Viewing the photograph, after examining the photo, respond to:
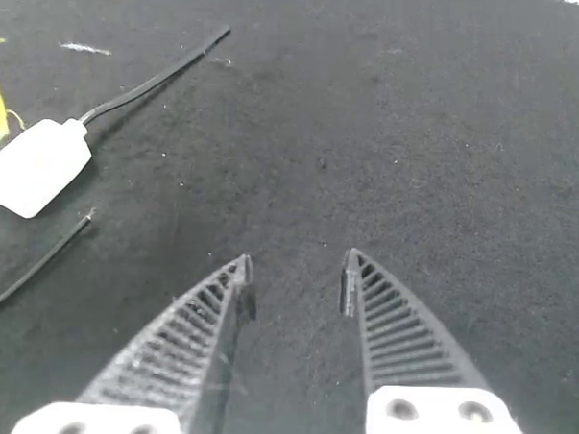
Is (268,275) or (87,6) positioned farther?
(87,6)

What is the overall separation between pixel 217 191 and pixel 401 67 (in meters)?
0.157

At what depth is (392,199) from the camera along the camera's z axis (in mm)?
238

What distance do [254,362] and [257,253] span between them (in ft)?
0.174

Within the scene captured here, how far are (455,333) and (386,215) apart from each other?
0.068 m

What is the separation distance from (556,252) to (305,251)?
12.8cm

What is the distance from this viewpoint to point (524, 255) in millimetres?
222

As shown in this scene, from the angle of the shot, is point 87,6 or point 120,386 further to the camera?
point 87,6

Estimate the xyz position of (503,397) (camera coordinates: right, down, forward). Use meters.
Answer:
(0.090, 0.076, 0.185)

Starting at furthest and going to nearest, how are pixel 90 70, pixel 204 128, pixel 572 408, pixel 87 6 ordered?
pixel 87 6
pixel 90 70
pixel 204 128
pixel 572 408

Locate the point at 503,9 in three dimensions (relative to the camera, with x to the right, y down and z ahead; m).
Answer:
(0.166, -0.161, 0.337)

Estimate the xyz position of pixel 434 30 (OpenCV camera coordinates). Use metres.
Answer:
(0.107, -0.138, 0.321)

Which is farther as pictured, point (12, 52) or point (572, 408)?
point (12, 52)

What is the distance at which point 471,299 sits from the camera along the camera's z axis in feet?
0.684

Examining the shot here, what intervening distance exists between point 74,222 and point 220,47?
156mm

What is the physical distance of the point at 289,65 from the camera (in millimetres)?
295

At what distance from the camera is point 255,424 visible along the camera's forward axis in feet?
0.579

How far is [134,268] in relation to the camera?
0.212 metres

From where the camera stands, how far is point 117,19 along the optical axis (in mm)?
313

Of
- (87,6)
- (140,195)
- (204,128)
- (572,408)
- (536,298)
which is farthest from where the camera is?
(87,6)

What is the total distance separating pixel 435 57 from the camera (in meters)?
0.304

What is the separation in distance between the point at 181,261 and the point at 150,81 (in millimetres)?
132

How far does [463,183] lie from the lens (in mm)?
245
